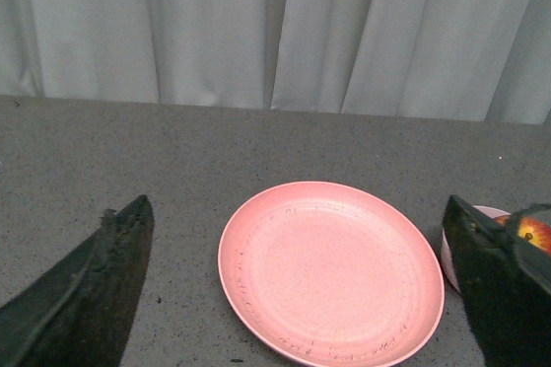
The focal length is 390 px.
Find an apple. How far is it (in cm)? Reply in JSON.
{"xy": [535, 231], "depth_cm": 38.7}
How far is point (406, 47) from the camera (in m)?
0.641
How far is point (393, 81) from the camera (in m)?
0.677
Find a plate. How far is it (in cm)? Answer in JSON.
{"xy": [329, 273], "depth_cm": 41.1}
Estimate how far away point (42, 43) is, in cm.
65.4
